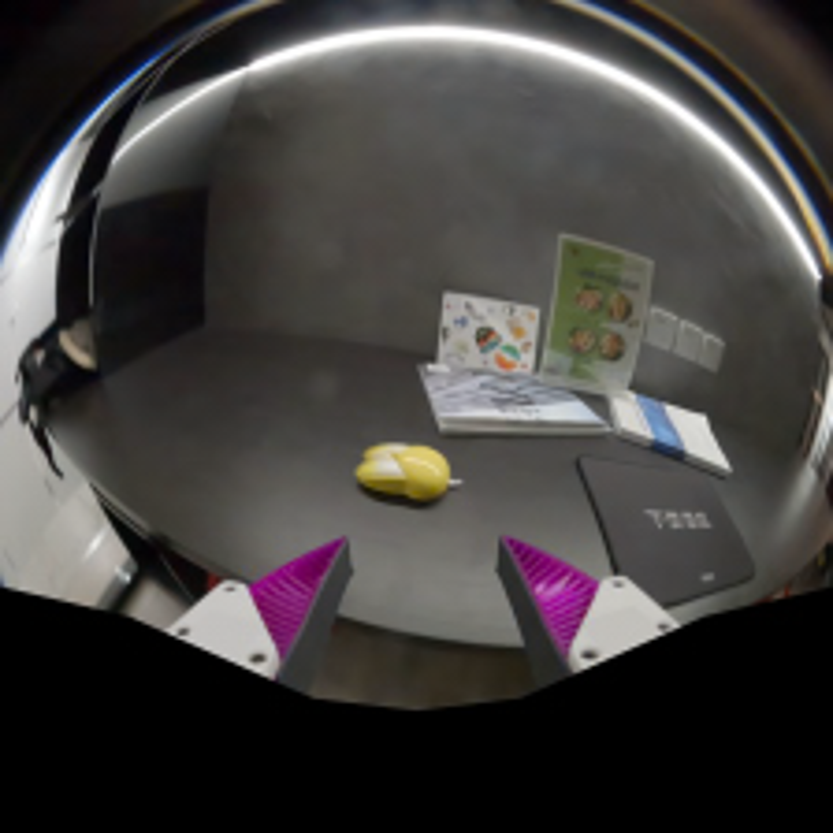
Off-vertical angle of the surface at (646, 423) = 88°
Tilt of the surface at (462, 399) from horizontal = 1°
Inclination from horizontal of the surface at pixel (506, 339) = 73°
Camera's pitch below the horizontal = 30°
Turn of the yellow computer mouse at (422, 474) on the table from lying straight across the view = 8°
